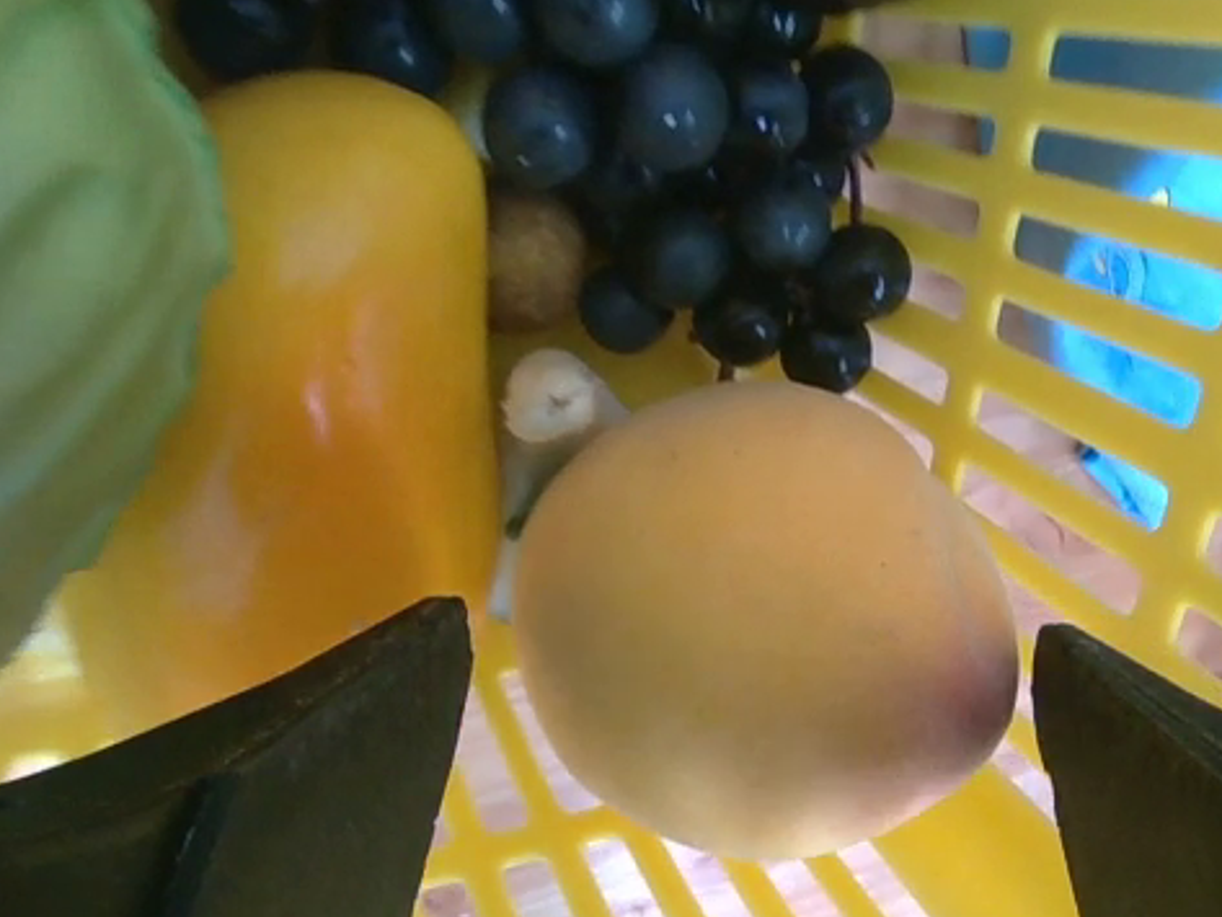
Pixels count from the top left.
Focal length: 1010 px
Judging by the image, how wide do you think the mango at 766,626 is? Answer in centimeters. approximately 7 cm
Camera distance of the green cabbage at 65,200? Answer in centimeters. approximately 8 cm
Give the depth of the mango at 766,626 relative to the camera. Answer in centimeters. approximately 13 cm
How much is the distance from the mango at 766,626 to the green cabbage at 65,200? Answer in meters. approximately 0.09 m
